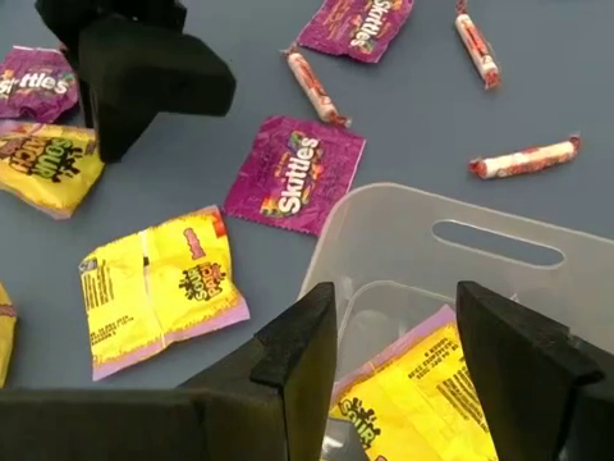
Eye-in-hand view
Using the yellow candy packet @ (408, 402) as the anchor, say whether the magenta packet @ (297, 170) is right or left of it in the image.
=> left
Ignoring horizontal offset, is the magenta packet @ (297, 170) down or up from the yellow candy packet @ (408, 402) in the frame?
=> up
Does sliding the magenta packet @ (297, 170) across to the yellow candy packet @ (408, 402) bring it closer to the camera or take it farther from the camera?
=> closer
